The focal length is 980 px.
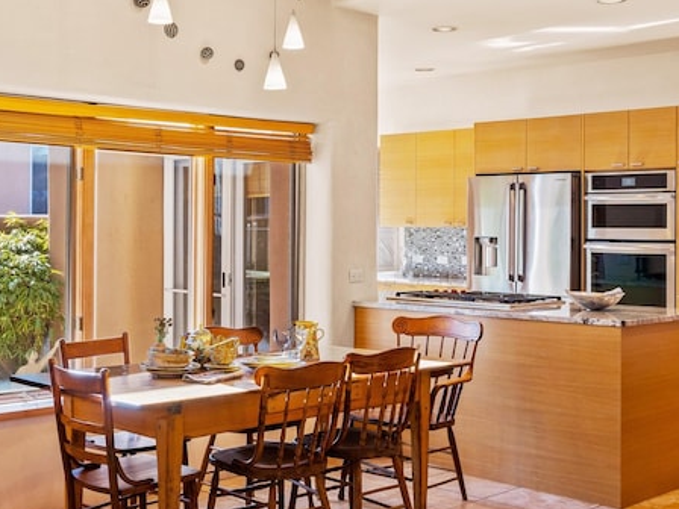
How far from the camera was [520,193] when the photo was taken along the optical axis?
25.3 feet

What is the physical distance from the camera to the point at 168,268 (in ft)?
18.2

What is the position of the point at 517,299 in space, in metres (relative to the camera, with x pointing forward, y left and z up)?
(5.90, -1.05, -0.27)

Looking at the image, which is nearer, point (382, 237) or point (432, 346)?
point (432, 346)

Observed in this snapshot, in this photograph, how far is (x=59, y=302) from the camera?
194 inches

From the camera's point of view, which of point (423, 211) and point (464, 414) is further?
point (423, 211)

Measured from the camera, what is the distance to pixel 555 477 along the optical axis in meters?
5.22

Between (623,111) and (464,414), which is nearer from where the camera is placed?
(464,414)

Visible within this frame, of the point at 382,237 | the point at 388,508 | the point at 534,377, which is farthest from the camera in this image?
the point at 382,237

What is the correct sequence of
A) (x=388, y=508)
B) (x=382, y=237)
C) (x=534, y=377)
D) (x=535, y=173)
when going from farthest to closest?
(x=382, y=237)
(x=535, y=173)
(x=534, y=377)
(x=388, y=508)

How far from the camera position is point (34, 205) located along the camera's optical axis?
4.83 metres

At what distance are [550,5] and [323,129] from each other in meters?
1.57

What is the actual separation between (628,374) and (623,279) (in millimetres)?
2323

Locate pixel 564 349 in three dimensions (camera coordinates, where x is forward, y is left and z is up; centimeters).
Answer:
(515, -116, -49)

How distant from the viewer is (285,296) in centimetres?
619

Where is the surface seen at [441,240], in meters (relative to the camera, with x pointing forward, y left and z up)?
(9.23, -0.95, 0.13)

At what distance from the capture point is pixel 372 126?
636 cm

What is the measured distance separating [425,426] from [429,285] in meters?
3.93

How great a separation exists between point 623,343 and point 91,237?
9.00ft

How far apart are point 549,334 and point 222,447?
1.95 metres

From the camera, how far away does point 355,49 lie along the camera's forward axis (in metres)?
6.21

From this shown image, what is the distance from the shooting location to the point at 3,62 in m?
4.42

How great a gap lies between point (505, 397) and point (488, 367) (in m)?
0.19
